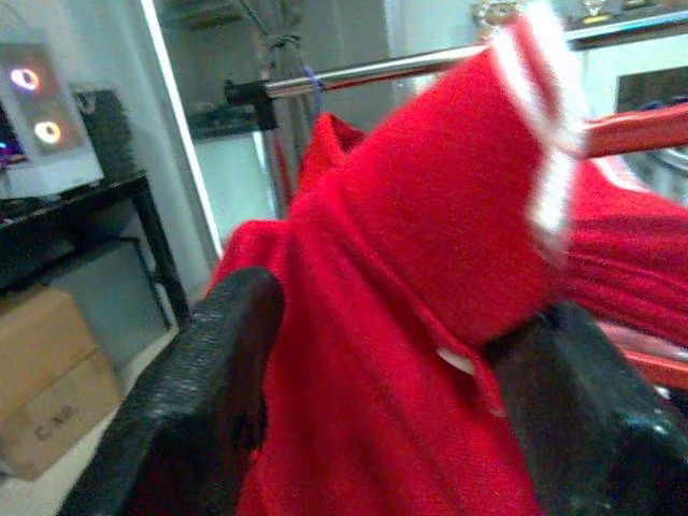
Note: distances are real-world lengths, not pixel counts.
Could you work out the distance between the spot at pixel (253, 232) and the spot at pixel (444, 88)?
0.058 m
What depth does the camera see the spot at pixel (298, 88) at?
0.509 m
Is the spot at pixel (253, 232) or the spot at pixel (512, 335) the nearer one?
The spot at pixel (512, 335)
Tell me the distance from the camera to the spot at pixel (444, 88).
0.075 m
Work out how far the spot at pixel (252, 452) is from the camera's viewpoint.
0.072 m
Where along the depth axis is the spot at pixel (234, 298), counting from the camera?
0.080 m
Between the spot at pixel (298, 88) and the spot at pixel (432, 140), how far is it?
0.472 m
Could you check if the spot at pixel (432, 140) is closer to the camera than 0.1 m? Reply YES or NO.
YES
